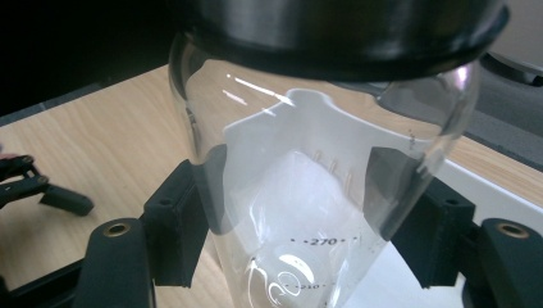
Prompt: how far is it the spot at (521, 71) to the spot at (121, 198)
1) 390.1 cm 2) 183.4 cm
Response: 2)

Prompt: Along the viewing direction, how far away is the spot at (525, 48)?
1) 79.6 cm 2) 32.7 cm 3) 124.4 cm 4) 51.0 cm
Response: 3)

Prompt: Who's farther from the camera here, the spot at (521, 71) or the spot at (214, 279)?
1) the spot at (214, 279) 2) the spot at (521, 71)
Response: 2)

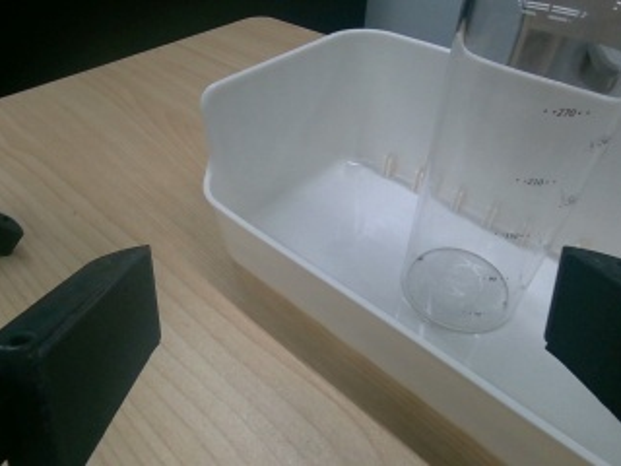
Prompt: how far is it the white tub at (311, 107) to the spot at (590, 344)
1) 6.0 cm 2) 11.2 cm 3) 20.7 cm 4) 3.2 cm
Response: 3)

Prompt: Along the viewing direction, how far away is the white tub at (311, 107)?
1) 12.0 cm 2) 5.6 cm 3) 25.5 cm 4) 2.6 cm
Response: 3)

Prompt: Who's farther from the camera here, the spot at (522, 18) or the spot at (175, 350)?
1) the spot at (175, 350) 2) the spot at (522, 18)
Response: 1)

